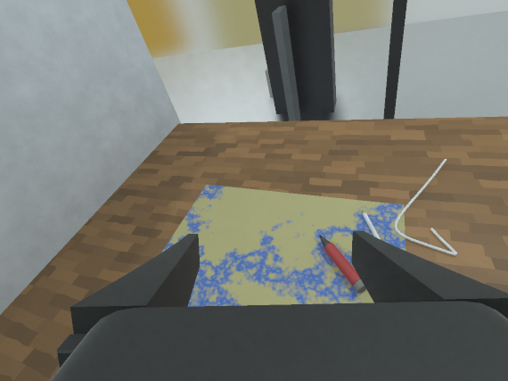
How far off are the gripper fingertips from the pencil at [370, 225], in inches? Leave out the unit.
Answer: 14.0
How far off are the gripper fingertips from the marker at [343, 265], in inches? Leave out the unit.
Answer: 11.6
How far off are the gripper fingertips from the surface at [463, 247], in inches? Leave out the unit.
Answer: 15.3
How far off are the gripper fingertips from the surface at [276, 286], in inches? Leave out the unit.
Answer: 11.9
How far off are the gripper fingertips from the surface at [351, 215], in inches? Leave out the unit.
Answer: 14.7
